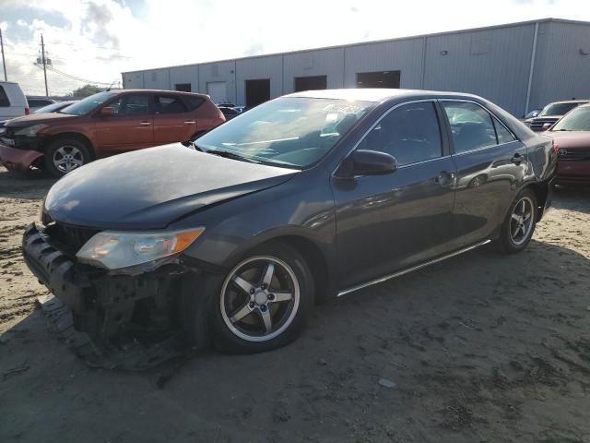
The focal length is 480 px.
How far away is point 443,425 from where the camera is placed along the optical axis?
92.9 inches

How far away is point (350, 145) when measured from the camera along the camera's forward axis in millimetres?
3234

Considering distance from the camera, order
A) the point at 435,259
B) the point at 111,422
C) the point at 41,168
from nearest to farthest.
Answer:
the point at 111,422, the point at 435,259, the point at 41,168

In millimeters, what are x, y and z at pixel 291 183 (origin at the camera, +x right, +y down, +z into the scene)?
(-20, -232, 2939)

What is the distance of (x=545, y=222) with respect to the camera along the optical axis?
6.36 meters

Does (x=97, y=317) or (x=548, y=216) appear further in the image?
(x=548, y=216)

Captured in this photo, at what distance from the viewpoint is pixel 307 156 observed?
126 inches

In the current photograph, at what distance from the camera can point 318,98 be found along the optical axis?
397 centimetres

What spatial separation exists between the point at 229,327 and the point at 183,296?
35 cm

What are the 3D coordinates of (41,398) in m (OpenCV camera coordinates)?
(-1.29, 0.90, 2.46)

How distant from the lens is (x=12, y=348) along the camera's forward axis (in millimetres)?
2885

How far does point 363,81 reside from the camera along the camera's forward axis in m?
29.8

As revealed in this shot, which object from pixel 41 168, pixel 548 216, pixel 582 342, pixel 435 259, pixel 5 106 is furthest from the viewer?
pixel 5 106

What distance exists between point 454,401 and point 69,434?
190 cm

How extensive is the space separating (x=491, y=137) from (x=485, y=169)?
0.46 meters

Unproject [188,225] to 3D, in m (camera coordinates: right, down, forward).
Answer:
(-0.56, 0.02, 2.53)

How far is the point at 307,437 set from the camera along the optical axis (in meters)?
2.24

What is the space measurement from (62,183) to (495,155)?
351 centimetres

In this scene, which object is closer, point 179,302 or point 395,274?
point 179,302

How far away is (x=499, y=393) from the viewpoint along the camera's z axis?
104 inches

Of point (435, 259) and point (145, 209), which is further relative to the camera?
point (435, 259)

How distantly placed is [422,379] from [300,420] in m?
0.80

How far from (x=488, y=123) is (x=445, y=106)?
67 centimetres
